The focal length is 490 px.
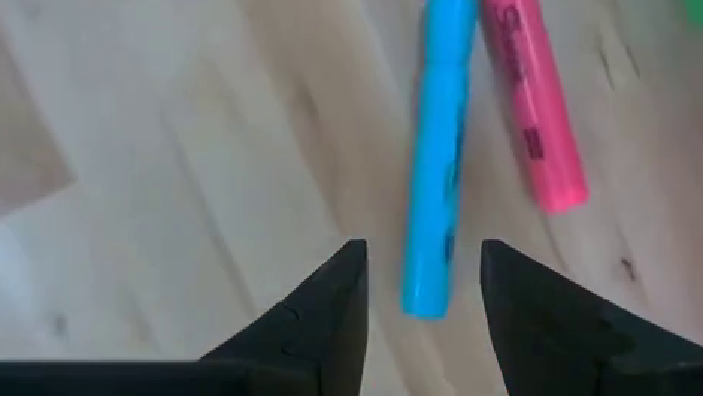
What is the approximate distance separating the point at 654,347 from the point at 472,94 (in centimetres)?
13.6

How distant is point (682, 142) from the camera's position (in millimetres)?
181

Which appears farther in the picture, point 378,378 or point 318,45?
point 378,378

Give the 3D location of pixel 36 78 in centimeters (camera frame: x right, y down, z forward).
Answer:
(-12.1, -4.6, 18.9)

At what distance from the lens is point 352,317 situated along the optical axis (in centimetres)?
8.1

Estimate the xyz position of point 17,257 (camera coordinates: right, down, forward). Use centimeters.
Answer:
(-13.5, 2.4, 20.3)

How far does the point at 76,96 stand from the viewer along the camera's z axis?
190 mm

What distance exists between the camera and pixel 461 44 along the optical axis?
164 mm

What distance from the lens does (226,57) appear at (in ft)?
0.60

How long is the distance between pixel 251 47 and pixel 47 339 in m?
0.15

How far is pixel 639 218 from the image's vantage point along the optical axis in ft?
0.61

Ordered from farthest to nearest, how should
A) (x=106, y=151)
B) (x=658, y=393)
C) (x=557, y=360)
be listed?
1. (x=106, y=151)
2. (x=557, y=360)
3. (x=658, y=393)

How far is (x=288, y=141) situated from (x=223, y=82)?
3.3 cm

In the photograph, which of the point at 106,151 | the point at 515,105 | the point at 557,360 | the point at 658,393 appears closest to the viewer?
the point at 658,393

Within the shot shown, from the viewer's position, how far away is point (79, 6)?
183 millimetres

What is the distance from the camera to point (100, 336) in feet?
0.68

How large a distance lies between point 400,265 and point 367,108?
6.4 centimetres

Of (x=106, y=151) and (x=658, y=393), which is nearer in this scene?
(x=658, y=393)

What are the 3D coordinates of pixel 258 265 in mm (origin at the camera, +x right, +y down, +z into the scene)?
(-37, 27, 198)

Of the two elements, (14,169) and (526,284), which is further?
(14,169)

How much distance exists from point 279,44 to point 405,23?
0.05 meters

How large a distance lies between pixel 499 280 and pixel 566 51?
125 mm

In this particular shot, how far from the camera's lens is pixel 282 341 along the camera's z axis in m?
0.07
